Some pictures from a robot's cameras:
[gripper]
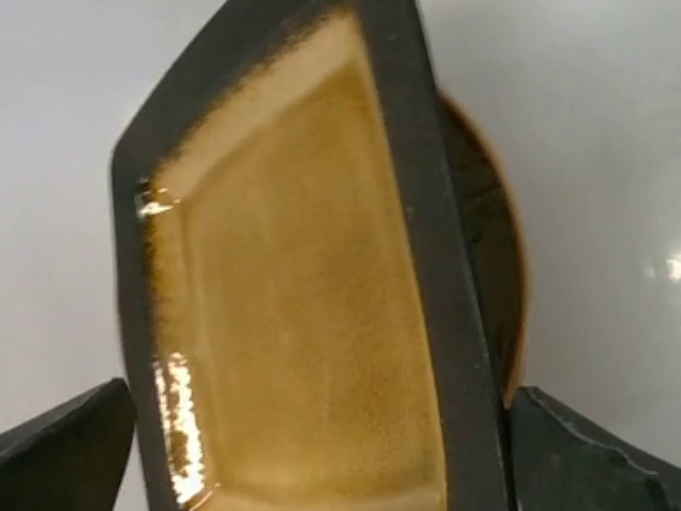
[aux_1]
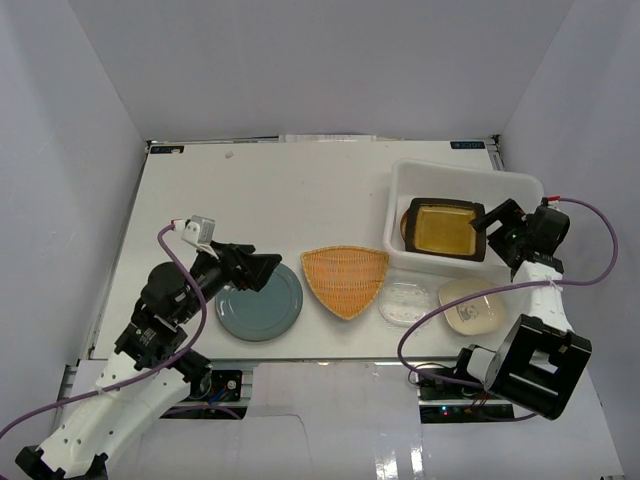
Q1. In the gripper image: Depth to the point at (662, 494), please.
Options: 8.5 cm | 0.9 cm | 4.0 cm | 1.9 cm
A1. 8.5 cm

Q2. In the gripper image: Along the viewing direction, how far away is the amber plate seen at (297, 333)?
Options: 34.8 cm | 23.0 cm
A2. 23.0 cm

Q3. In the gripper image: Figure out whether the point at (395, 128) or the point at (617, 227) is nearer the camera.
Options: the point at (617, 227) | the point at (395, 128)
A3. the point at (395, 128)

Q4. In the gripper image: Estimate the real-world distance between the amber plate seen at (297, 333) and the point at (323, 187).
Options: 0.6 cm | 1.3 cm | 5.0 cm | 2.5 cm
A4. 5.0 cm

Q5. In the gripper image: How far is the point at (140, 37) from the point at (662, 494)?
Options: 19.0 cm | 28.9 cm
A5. 28.9 cm

